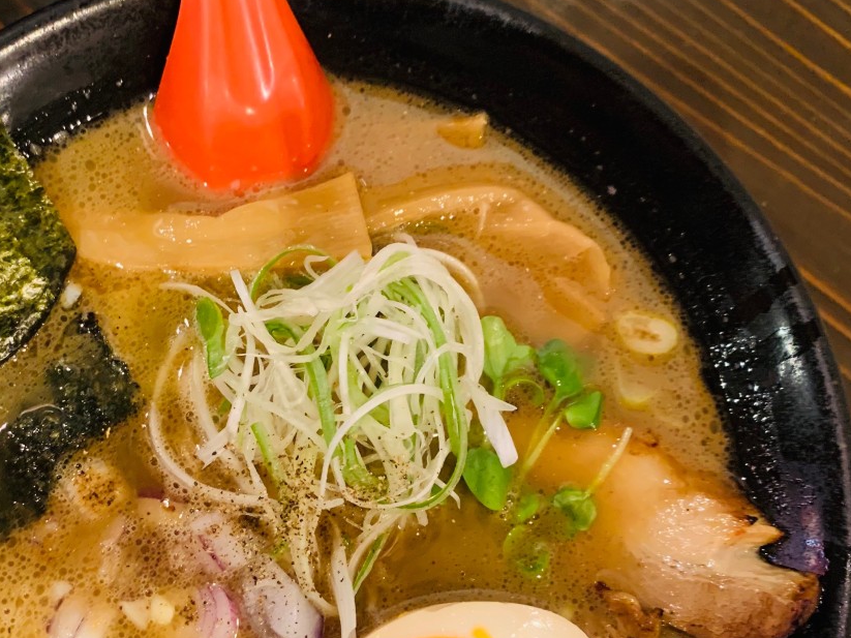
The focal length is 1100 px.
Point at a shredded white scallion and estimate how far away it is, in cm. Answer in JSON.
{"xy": [333, 403], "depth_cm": 19.6}
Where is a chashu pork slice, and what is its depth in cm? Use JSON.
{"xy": [685, 544], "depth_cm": 19.3}
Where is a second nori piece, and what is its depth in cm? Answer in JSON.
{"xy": [27, 448], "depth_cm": 20.2}
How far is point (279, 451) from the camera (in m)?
0.198
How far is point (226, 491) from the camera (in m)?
0.201
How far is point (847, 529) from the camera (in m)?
0.182
